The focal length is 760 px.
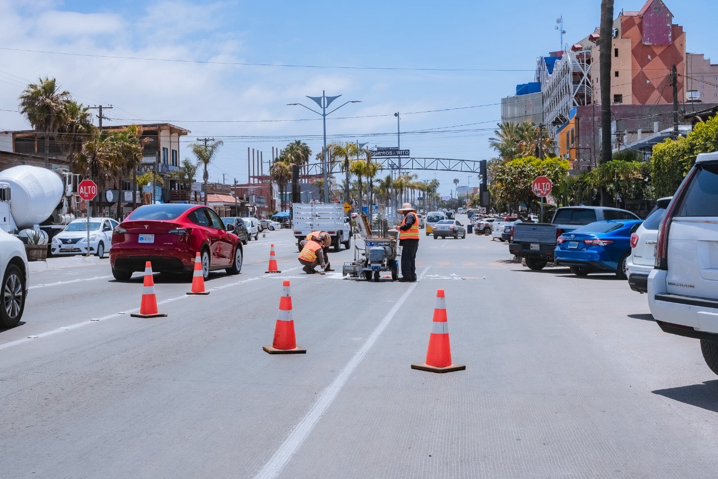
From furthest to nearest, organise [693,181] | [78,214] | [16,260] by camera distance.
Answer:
1. [78,214]
2. [16,260]
3. [693,181]

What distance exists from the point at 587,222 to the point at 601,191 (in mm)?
17914

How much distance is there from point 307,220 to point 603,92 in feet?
46.2

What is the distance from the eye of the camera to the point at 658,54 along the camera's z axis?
260 feet

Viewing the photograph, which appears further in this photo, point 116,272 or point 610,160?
point 610,160

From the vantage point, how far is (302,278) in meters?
18.5

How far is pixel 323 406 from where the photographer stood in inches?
247

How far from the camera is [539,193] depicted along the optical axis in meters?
28.5

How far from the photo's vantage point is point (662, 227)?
22.1 feet

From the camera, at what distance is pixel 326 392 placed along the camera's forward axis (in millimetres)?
6785

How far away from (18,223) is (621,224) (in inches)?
883

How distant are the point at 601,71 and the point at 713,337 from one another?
2340 cm

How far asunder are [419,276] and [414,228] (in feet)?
10.2

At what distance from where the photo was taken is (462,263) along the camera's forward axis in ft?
86.1

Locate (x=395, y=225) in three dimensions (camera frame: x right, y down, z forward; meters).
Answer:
(1.08, -0.42, 22.59)

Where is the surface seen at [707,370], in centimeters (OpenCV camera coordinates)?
(358, 135, 781)

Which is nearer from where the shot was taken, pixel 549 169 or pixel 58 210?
pixel 58 210

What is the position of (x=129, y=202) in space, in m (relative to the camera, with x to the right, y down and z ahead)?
(-22.13, -3.57, 73.12)

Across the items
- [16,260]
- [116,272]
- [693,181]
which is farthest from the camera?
[116,272]

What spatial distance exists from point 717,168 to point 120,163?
4806 cm

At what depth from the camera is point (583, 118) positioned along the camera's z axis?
70.7m

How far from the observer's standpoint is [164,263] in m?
16.4

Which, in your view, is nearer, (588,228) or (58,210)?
(588,228)
